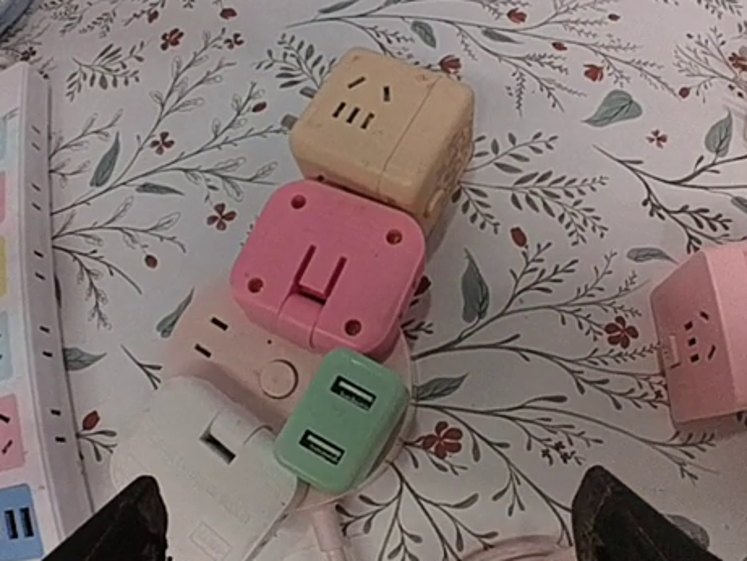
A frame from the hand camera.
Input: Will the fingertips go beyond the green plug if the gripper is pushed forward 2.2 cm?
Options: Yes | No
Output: No
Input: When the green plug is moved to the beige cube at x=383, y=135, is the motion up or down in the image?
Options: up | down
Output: up
